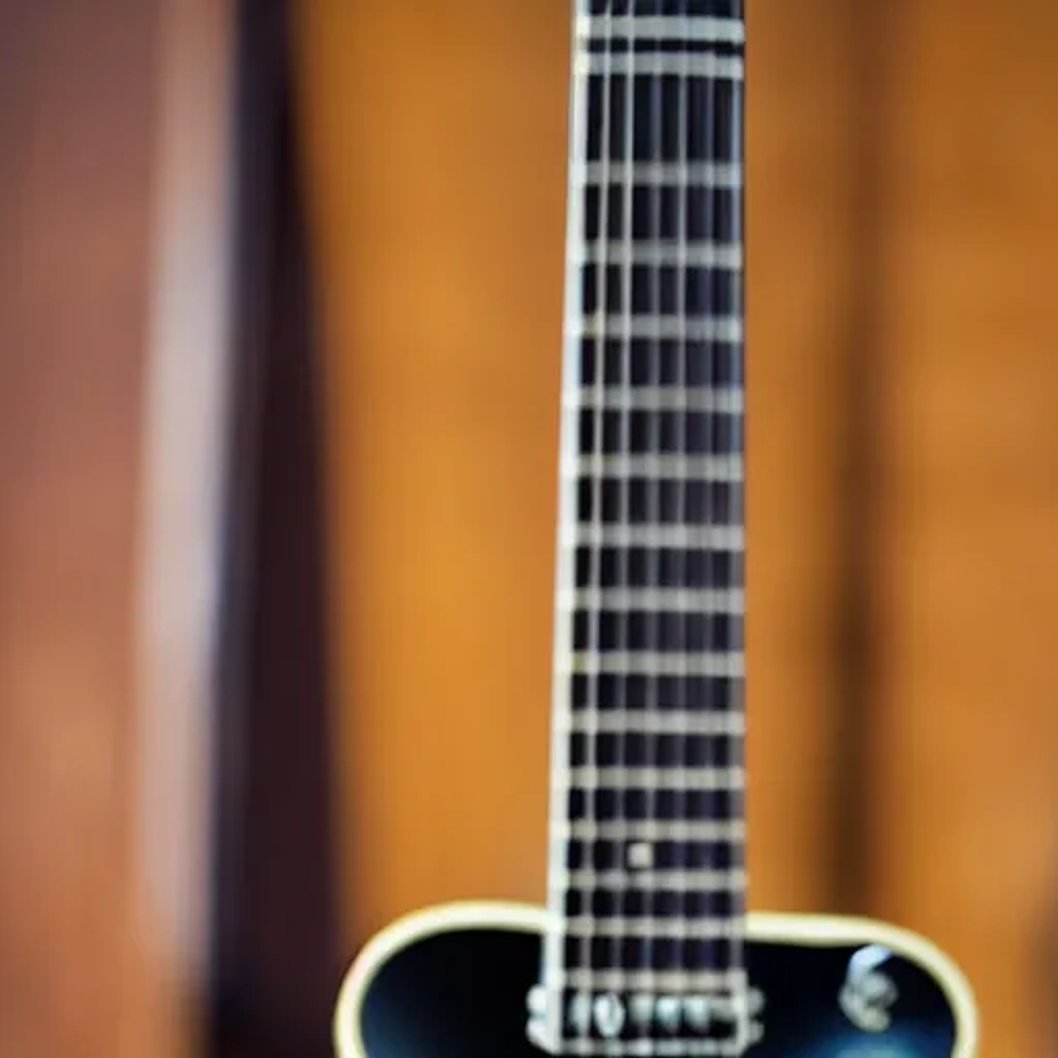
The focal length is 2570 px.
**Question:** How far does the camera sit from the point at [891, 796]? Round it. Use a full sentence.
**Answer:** The point at [891, 796] has a depth from the camera of 0.83 metres.

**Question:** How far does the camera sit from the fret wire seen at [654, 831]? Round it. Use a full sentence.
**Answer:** The fret wire seen at [654, 831] has a depth from the camera of 0.75 metres.

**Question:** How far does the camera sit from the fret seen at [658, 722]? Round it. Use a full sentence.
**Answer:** The fret seen at [658, 722] has a depth from the camera of 0.75 metres.

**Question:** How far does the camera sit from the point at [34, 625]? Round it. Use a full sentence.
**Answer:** The point at [34, 625] has a depth from the camera of 0.79 metres.

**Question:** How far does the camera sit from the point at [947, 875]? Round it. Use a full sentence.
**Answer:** The point at [947, 875] has a depth from the camera of 0.83 metres.

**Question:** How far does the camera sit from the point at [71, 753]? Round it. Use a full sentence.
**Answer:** The point at [71, 753] has a depth from the camera of 0.79 metres.

